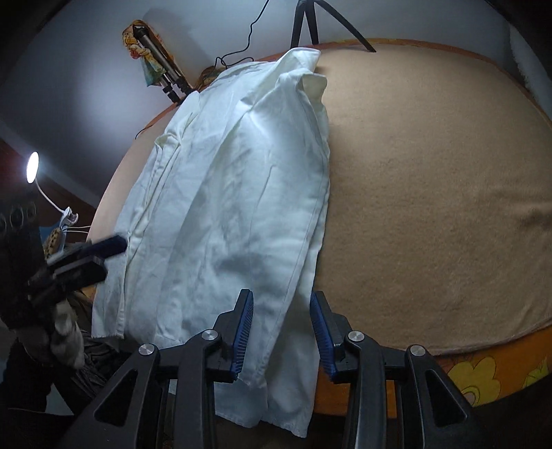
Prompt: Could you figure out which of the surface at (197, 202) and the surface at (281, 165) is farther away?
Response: the surface at (197, 202)

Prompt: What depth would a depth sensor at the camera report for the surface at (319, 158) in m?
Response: about 0.163 meters

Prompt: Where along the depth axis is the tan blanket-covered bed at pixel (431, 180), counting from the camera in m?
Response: about 0.142 meters

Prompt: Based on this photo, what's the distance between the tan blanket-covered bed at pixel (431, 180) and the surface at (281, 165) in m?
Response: about 0.131 meters

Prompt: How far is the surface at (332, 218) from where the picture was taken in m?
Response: about 0.162 meters

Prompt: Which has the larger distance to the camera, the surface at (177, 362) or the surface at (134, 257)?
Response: the surface at (134, 257)

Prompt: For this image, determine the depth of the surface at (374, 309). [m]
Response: about 0.126 meters

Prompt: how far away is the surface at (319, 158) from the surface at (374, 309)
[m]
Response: about 0.121 meters

